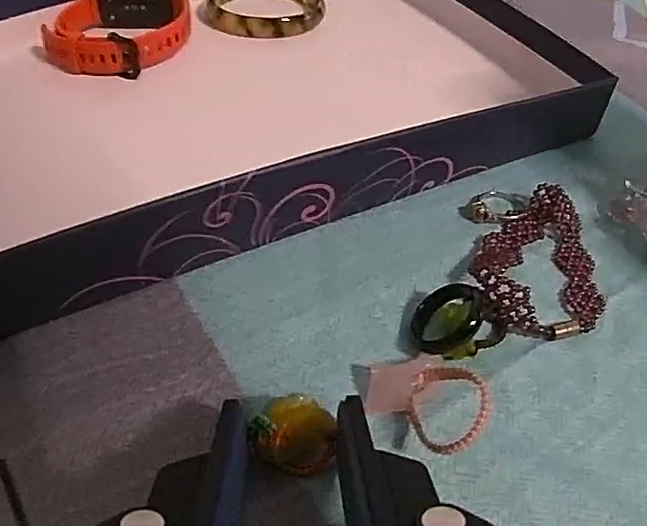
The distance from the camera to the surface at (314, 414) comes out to 12.4 centimeters.
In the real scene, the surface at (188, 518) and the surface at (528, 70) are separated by 25.4 centimeters, point to point.
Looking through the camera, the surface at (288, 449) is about 12.2 centimeters away.
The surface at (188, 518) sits 8.1 centimeters from the camera.
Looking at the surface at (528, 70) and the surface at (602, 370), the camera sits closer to the surface at (602, 370).
